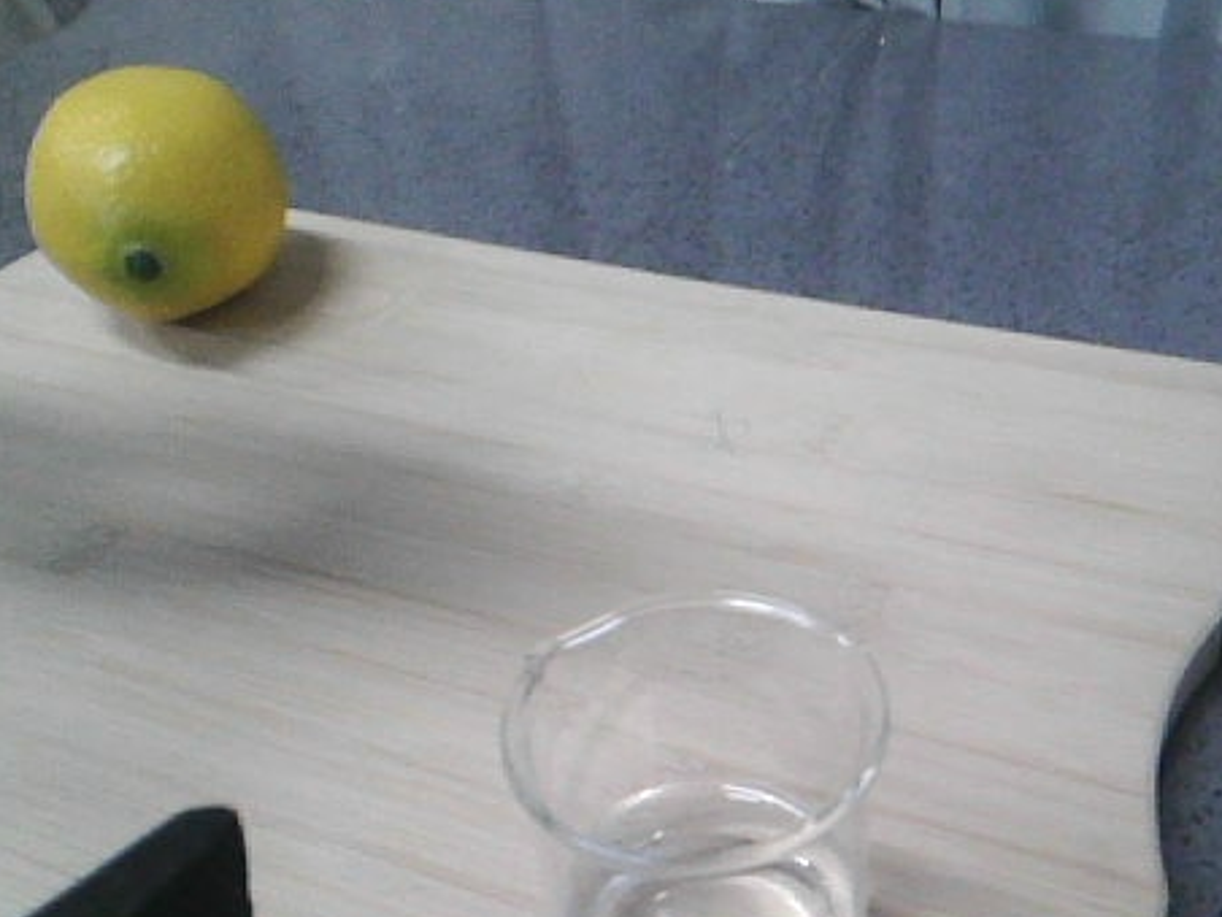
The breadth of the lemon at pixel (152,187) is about 7.1 cm.
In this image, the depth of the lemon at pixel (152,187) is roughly 35.1 cm.
